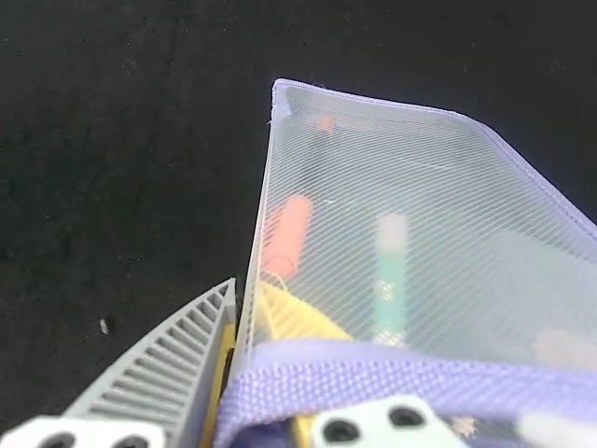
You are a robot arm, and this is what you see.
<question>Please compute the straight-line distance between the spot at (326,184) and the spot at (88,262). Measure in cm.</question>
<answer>14.0</answer>
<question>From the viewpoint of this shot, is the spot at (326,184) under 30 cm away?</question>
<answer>yep</answer>
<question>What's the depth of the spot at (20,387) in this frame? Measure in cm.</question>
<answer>23.3</answer>
